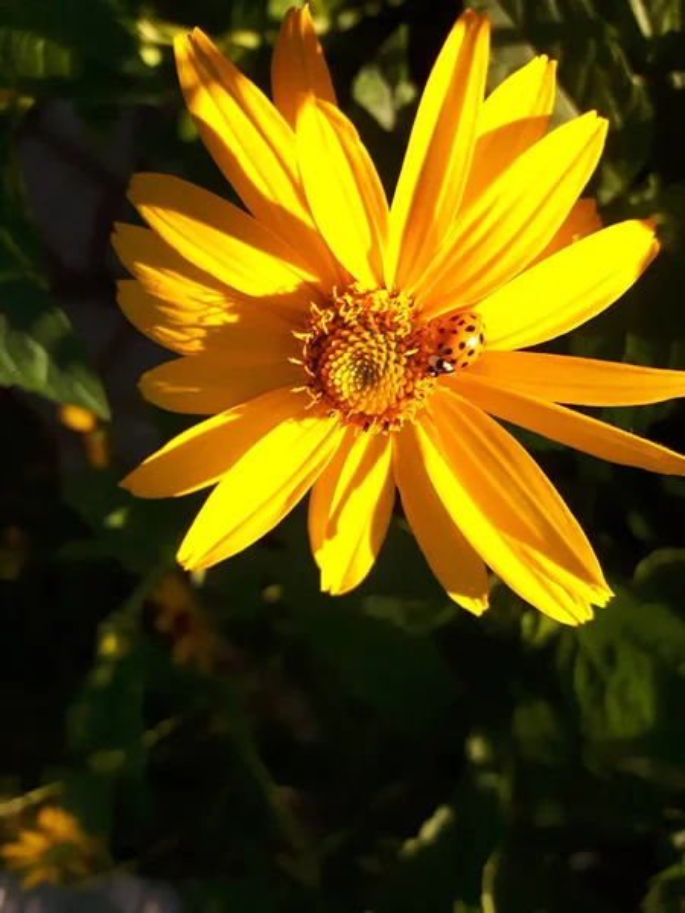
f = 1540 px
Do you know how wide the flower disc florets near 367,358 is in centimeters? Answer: 1.5 centimetres
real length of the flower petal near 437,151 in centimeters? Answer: 2.6 centimetres
